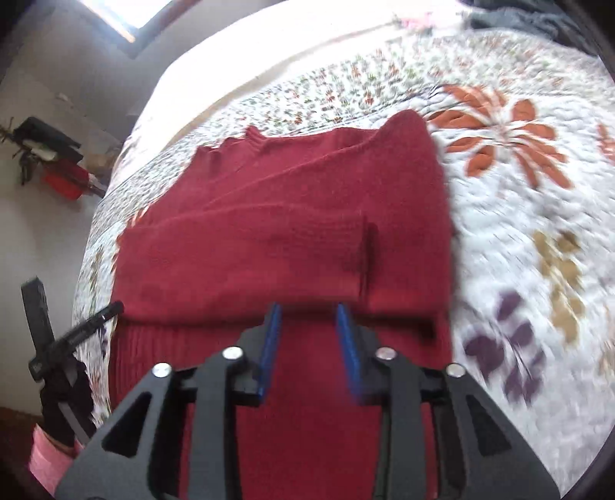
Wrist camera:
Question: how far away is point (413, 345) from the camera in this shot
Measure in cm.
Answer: 14.0

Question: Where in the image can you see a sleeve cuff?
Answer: (346, 262)

